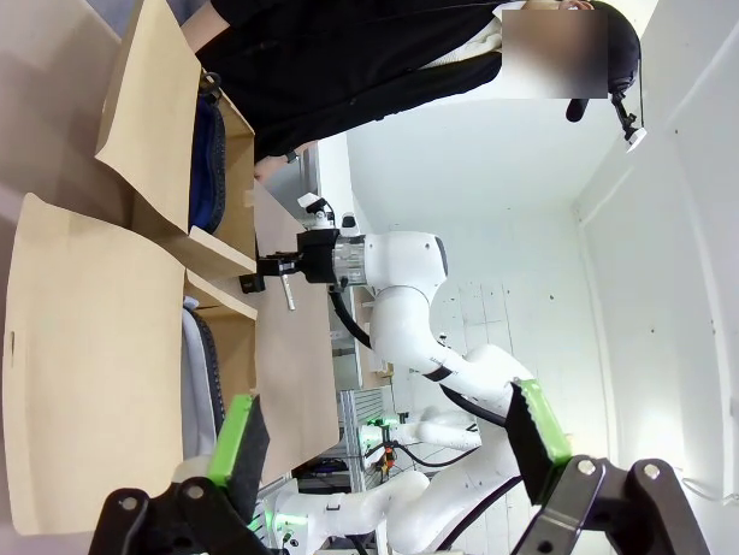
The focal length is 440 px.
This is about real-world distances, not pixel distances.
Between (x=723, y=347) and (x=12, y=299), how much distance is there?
2.358 m

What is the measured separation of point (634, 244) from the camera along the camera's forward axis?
247.9cm

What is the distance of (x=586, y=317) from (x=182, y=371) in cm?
332.4

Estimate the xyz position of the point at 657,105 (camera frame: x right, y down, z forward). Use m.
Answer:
(1.648, -0.991, 1.976)

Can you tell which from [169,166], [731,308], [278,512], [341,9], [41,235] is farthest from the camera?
[731,308]

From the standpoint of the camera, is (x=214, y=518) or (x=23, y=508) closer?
(x=214, y=518)

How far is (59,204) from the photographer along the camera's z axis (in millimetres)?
355

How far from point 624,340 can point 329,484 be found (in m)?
2.177

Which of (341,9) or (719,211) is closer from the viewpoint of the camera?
(341,9)

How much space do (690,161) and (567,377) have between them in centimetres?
183.7

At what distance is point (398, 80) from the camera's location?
815 mm

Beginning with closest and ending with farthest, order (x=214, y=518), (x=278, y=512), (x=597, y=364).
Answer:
(x=214, y=518) → (x=278, y=512) → (x=597, y=364)

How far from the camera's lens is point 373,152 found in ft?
9.135

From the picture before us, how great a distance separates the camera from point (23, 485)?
18.8cm

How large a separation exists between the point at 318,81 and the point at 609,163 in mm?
2698

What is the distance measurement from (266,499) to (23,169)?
91.4 centimetres

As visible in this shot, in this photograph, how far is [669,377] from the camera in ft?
6.753

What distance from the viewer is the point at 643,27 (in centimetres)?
184.4

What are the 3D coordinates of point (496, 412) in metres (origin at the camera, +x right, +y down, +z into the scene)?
(0.218, 0.230, 0.703)

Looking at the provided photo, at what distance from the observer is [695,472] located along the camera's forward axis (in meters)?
1.674

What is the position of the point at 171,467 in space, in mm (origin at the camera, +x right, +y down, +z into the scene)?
(-179, 171, 341)

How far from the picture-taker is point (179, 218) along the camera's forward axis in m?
0.435
